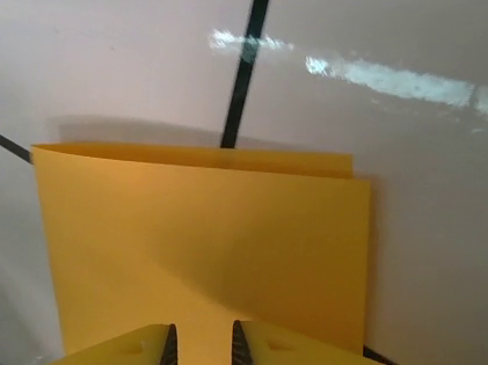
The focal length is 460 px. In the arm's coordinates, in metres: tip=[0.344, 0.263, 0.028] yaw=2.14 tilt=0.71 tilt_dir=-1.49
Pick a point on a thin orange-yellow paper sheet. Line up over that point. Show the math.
Thin orange-yellow paper sheet: at (199, 239)
Where the gripper would land: (239, 322)
Offset right in the picture ≈ -0.009 m
Offset up in the picture ≈ 0.019 m
Picture right, in the arm's axes = (cos(yaw), sin(yaw)) = (cos(2.14), sin(2.14)) = (-0.539, 0.842)
Picture up, in the arm's axes = (-sin(yaw), cos(yaw)) = (-0.842, -0.539)
Move = offset right × picture right + offset up × picture up = -0.009 × (-0.539, 0.842) + 0.019 × (-0.842, -0.539) = (-0.011, -0.018) m
New position = tip + move = (0.344, 0.263) + (-0.011, -0.018) = (0.333, 0.245) m
Length of the move = √((-0.011)² + (-0.018)²) = 0.021 m
Lined up before moving (within 0.02 m)? 0.021 ≥ 0.02, so no
